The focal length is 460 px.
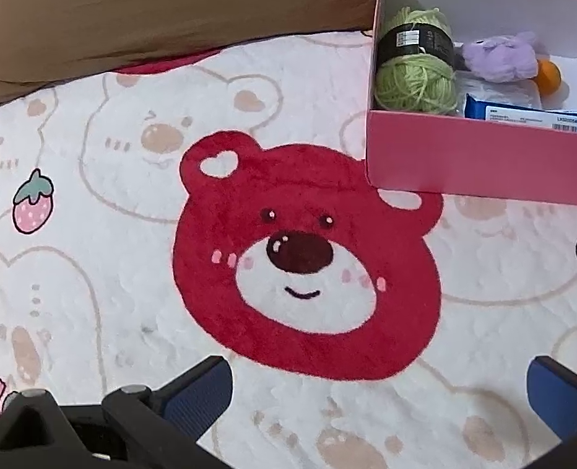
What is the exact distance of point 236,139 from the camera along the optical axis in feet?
1.458

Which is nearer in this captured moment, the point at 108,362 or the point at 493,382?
the point at 493,382

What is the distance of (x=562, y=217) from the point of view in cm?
36.4

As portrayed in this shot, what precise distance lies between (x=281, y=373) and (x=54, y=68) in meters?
0.465

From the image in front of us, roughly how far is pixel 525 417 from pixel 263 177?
30.1 centimetres

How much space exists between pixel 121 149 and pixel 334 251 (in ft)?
0.841

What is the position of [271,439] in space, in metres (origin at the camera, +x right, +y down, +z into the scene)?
(-0.017, 0.146, 0.311)

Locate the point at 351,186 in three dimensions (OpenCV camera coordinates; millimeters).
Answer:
(55, -42, 404)

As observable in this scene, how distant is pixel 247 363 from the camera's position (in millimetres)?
341

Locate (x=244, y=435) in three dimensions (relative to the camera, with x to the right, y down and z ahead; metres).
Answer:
(-0.036, 0.145, 0.315)

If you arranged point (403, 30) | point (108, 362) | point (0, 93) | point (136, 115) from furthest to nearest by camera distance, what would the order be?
point (0, 93) → point (136, 115) → point (403, 30) → point (108, 362)

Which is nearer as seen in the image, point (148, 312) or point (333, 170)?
point (148, 312)

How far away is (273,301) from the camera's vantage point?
1.200ft

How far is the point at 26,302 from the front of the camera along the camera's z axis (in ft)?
1.307

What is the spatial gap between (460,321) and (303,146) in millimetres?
212

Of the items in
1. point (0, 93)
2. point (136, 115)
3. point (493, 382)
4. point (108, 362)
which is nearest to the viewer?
point (493, 382)

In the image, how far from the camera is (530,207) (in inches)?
14.71

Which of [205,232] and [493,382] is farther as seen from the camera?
[205,232]

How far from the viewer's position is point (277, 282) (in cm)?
37.3

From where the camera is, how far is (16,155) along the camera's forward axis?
0.493 meters

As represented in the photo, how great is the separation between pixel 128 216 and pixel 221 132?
122 mm

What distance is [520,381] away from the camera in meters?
0.305

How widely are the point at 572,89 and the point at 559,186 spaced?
0.163 meters
